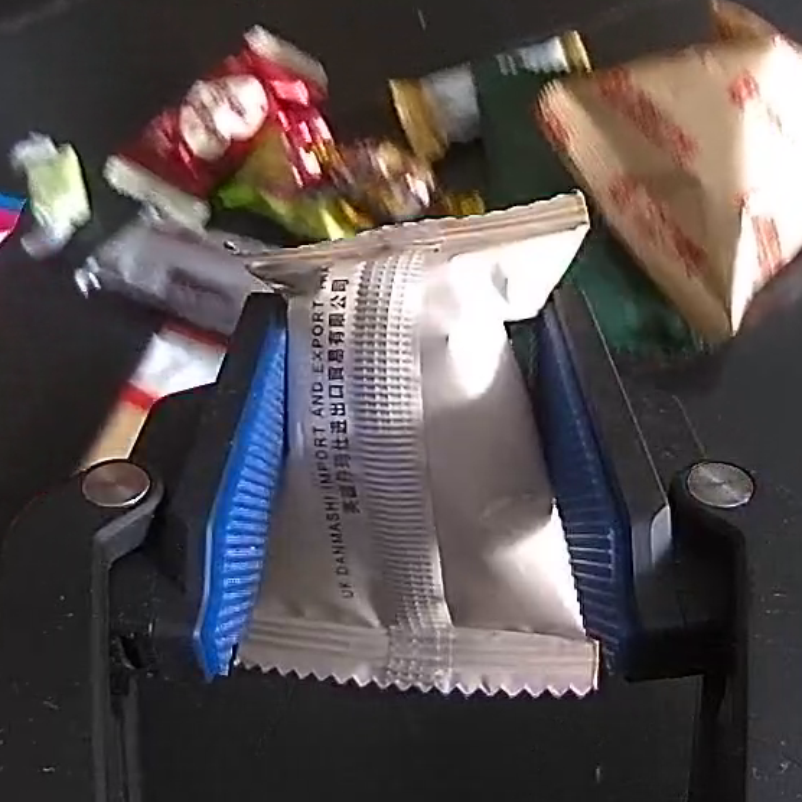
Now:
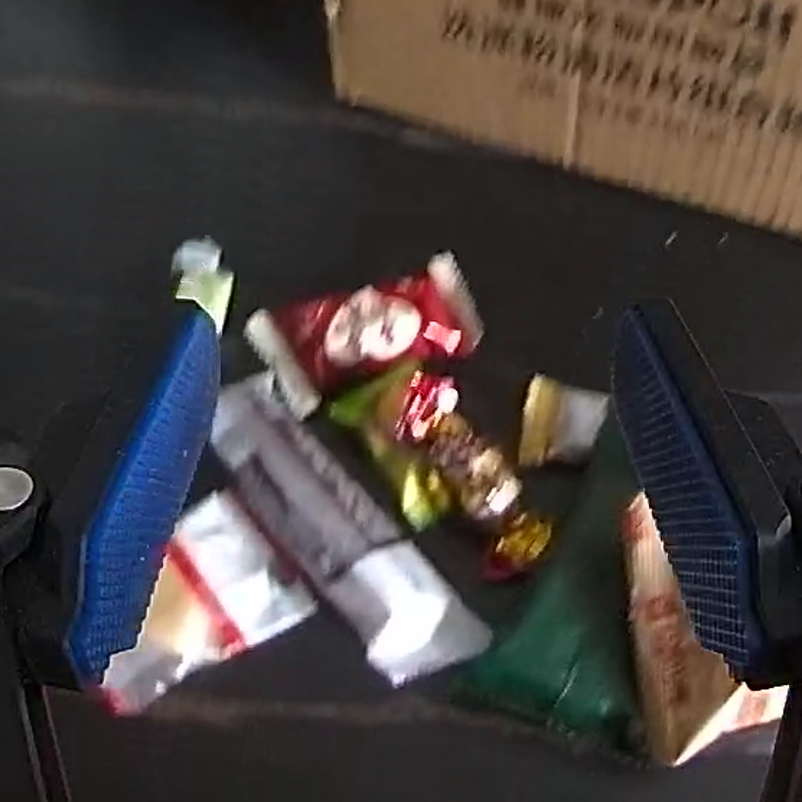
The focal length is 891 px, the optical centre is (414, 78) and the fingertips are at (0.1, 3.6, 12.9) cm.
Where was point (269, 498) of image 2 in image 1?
[207, 301]
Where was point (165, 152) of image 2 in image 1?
out of view
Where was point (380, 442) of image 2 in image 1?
[281, 202]
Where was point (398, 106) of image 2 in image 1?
out of view
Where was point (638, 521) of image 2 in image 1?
[559, 123]
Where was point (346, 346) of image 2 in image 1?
[207, 138]
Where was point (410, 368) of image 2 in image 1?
[275, 126]
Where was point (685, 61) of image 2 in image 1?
out of view
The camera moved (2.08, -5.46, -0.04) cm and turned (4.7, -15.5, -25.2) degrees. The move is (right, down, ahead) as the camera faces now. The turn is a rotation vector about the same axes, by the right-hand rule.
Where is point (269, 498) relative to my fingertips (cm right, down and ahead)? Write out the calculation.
Same point in image 1: (207, 301)
Lens distortion: too large to triangulate
Depth by eye ≈ 21.2 cm
Right of the camera ≈ -3.8 cm
Down from the camera ≈ 11.0 cm
From the fingertips = (right, down, depth) - fingertips = (-3.8, 11.0, 21.2) - (0.1, 3.6, 12.9) = (-3.9, 7.4, 8.3) cm
Between the fingers? no
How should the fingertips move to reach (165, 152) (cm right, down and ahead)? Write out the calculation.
Same point in image 1: out of view, so can't triangulate
Depth by eye ≈ 34.7 cm
Right of the camera ≈ -10.0 cm
Down from the camera ≈ 3.0 cm
From the fingertips = (right, down, depth) - fingertips = (-10.0, 3.0, 34.7) - (0.1, 3.6, 12.9) = (-10.1, -0.6, 21.8) cm
Between the fingers? no
